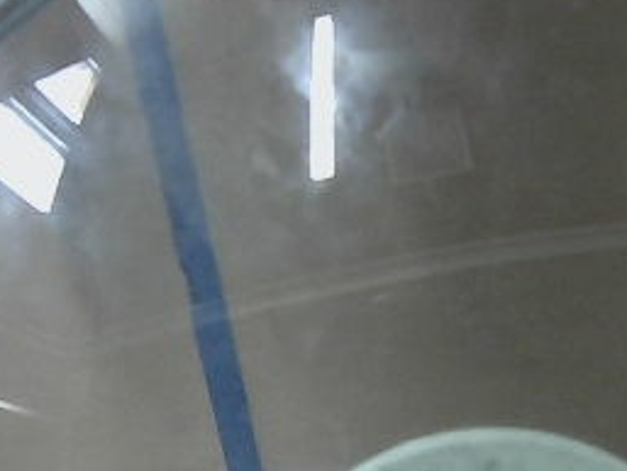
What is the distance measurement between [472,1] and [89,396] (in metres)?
0.149

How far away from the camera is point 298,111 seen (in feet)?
0.952

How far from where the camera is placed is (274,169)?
0.974ft

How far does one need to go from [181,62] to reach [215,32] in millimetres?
11

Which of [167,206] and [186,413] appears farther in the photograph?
[186,413]

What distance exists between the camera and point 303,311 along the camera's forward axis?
31.0 centimetres

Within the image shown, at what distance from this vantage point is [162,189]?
11.68 inches

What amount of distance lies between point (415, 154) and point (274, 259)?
0.152 ft

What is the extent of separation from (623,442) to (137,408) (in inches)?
5.48

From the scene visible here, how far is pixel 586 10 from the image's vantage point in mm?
281

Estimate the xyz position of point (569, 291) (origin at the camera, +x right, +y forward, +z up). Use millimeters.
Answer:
(70, 310, -15)

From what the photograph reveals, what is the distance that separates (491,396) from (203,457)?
3.32 inches

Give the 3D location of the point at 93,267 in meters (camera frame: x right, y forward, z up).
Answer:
(-0.057, 0.306, -0.009)

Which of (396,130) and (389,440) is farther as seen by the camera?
(389,440)

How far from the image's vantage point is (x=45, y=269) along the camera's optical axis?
306 millimetres

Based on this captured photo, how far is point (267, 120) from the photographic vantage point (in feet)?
0.954

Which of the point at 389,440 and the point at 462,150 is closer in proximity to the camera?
the point at 462,150

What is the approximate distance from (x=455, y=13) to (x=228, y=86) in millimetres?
58

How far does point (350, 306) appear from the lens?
0.309m

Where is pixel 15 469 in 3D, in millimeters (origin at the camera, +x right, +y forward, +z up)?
(-84, 328, -67)

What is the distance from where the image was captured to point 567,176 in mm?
298
